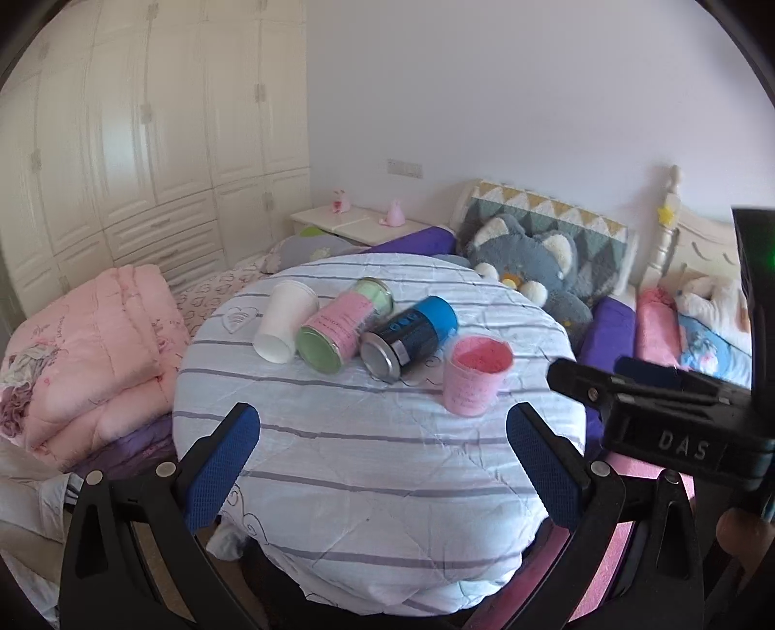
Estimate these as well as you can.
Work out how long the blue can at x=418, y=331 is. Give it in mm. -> Roughly 125 mm.
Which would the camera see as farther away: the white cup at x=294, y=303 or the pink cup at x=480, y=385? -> The white cup is the farther one.
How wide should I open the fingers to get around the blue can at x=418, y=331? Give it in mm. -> About 58 mm, judging by the image.
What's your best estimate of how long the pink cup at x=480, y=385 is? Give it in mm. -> 89 mm, roughly.
